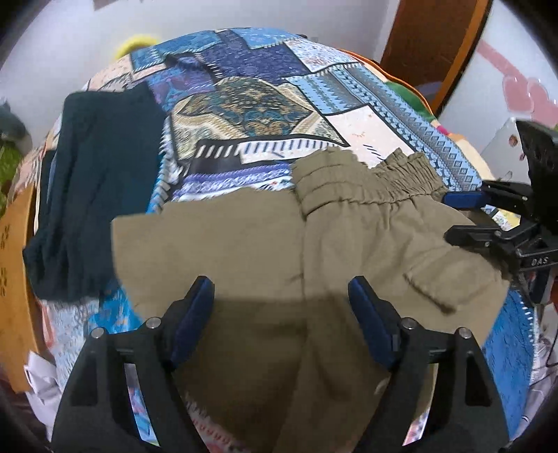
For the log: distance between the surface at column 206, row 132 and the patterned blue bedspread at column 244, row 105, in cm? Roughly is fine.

7

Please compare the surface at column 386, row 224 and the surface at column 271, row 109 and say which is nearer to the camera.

surface at column 386, row 224

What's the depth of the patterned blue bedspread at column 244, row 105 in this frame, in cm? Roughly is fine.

23

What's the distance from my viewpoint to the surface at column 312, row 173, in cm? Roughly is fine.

16

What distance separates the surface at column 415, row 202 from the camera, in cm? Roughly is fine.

16

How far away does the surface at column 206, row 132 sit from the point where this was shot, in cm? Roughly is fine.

21

